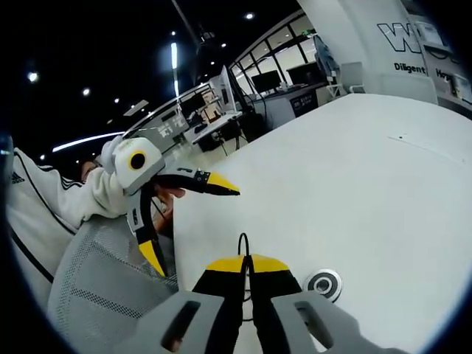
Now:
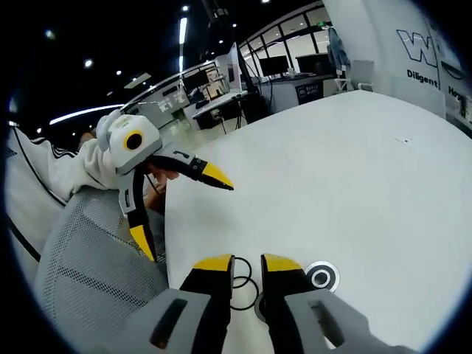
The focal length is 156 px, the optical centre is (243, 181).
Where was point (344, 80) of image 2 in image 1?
[336, 85]
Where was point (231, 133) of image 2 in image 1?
[233, 154]
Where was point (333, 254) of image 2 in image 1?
[337, 260]
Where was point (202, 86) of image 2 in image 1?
[199, 109]
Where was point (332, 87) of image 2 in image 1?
[325, 94]
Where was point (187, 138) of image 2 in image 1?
[190, 160]
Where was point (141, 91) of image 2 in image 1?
[141, 117]
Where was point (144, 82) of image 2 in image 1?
[142, 108]
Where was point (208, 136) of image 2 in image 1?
[210, 159]
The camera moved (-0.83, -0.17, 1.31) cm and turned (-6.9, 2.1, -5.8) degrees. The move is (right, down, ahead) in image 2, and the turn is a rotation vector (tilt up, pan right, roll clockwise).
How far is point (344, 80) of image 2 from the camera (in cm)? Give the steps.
Match in image 1: (336, 85)
Lens distortion: too large to triangulate
Depth ≈ 150.6 cm
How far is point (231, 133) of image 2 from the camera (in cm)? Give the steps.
Match in image 1: (233, 154)
Lens distortion: small
Corrected for the turn = (233, 154) rotated by (6.9, -2.1, 5.8) degrees = (231, 133)
Disparity in x = 231 − 231 = 0 px, too small to triangulate
Depth ≈ 55.6 cm
